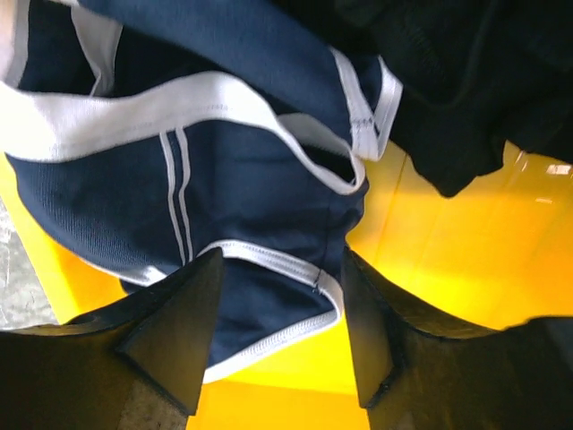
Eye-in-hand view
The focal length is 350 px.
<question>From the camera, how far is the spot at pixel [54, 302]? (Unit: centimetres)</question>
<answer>15.0</answer>
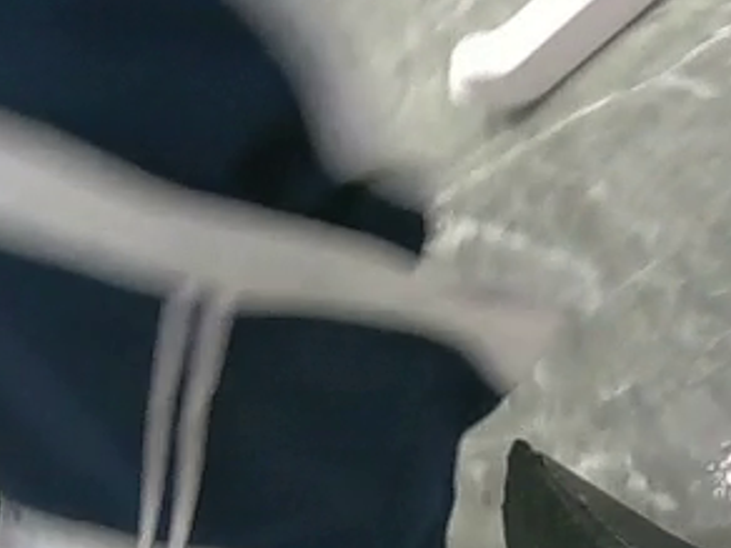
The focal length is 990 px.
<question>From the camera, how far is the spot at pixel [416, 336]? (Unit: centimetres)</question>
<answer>20.3</answer>
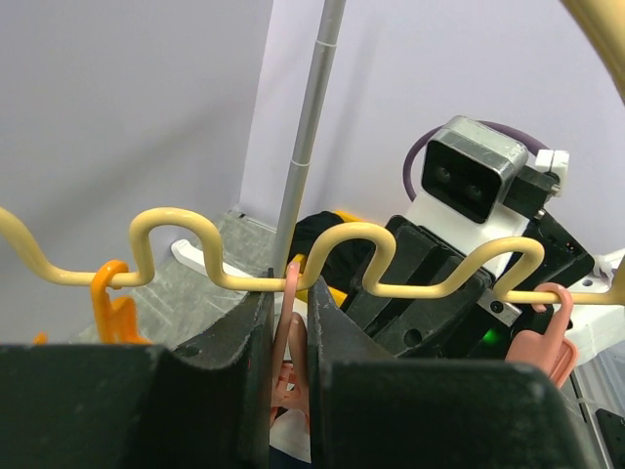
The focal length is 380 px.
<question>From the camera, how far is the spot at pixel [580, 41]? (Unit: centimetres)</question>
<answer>54.3</answer>
